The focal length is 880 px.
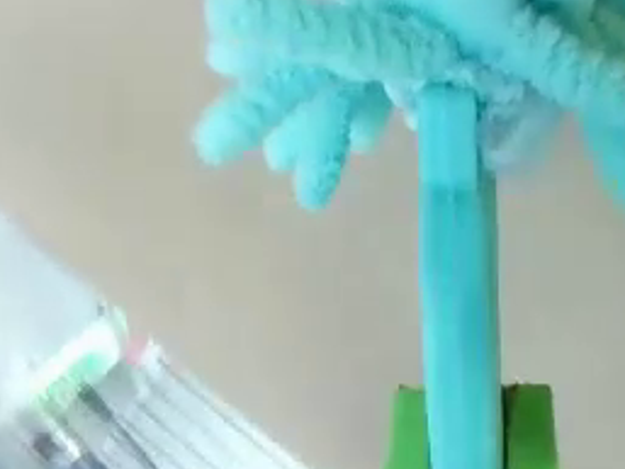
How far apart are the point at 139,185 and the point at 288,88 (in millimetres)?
351

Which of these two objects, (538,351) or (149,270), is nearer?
(538,351)

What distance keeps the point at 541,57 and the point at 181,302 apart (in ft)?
1.314

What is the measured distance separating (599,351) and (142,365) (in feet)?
1.428

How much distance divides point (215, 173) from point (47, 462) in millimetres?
518

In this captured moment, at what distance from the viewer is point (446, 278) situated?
0.350 ft

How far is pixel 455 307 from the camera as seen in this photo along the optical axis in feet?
0.351

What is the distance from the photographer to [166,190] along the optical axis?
447mm

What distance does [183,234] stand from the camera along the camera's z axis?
454mm

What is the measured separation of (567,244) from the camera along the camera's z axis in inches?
14.21

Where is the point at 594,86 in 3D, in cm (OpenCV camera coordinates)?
(2.9, -1.6, 8.8)

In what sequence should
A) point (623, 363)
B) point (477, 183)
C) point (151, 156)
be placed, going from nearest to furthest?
point (477, 183)
point (623, 363)
point (151, 156)

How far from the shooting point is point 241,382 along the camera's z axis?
18.79 inches

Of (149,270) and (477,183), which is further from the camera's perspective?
(149,270)

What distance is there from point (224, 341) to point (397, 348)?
101mm

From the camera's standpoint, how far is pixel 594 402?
1.266ft

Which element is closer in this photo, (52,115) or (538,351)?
(538,351)

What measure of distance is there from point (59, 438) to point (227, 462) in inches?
7.06

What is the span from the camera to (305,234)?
420mm

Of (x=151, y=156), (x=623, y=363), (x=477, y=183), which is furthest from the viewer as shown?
(x=151, y=156)

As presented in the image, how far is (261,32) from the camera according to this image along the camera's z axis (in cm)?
10.1

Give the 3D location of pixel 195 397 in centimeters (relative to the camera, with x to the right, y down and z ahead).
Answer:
(-9.8, 13.4, 71.6)

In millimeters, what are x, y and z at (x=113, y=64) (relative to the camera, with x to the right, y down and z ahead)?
(-102, -84, 432)
